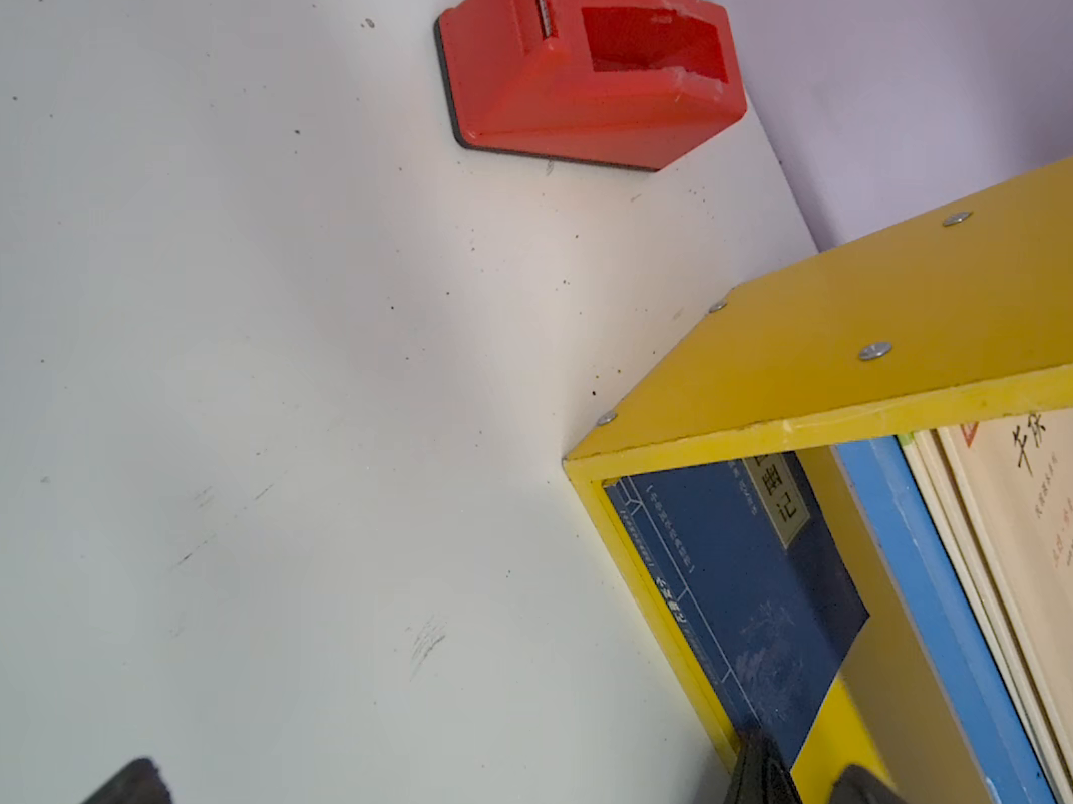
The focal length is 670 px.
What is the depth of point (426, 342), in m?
0.30
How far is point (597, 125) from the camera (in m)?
0.33
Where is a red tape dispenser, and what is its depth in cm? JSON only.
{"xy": [597, 74], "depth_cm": 30.0}
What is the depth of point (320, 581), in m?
0.25
